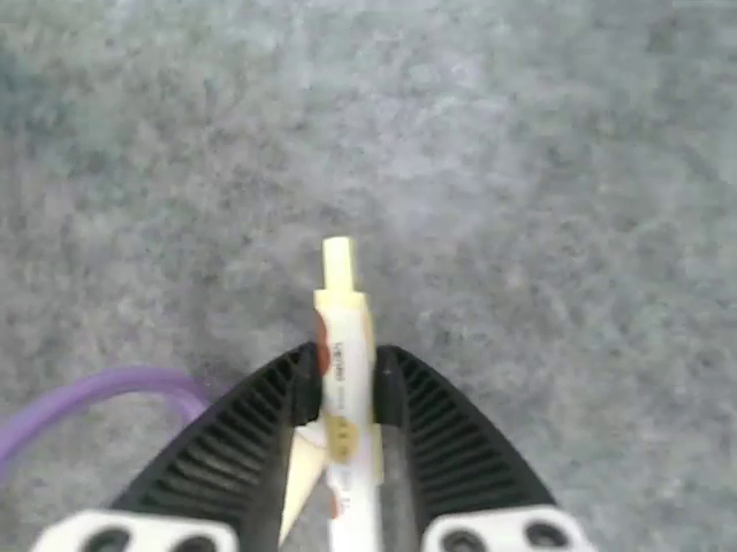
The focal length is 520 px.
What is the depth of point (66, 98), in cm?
12.2
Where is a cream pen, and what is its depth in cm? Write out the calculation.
Position in the image: (347, 350)
Opposite edges: (322, 396), (372, 393)
Size in the image = √((372 - 322)² + (396 - 393)²) = 50 px
Actual size ≈ 1.1 cm
Distance from the camera = focal length × actual size / size in the image = 520 × 1.1 / 50 = 11.4 cm
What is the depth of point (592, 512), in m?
0.123
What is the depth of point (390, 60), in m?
0.118
